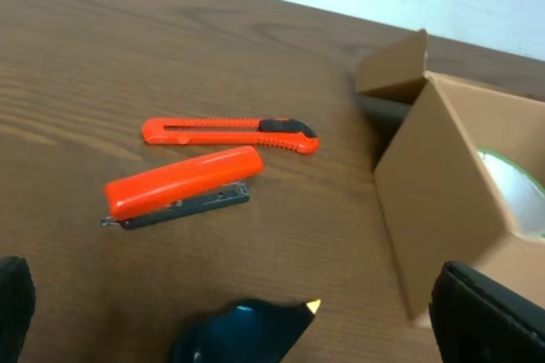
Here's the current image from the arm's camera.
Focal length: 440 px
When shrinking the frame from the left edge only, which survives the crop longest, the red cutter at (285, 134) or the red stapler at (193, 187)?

the red cutter

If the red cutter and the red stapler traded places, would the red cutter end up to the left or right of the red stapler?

left

